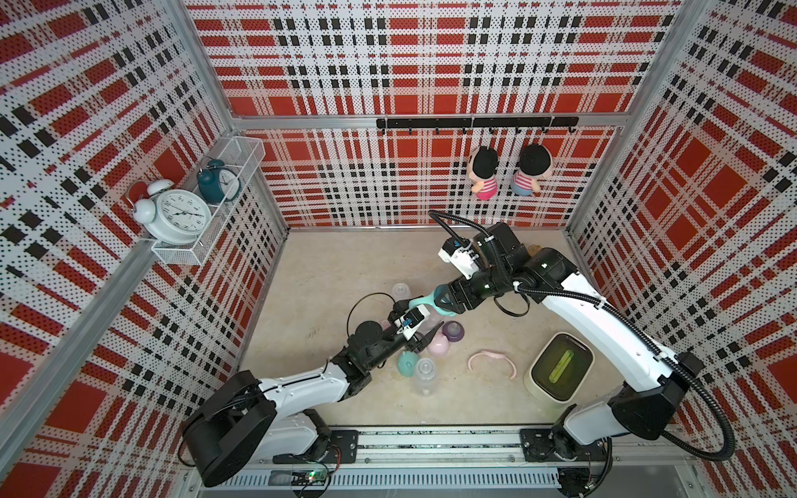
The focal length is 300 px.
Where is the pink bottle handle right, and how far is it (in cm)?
(492, 354), 84.9 cm
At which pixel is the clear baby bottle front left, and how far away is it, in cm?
(425, 367), 74.6 cm
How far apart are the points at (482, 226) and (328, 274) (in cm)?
74.1
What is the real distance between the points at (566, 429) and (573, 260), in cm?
67.9
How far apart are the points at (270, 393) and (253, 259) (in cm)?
71.8
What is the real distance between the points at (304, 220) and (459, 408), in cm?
91.8
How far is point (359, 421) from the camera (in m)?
0.796
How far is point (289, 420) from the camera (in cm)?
59.3
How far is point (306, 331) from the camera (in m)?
0.966
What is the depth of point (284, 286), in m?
1.082
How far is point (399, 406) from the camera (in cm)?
81.8
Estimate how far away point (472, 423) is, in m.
0.794
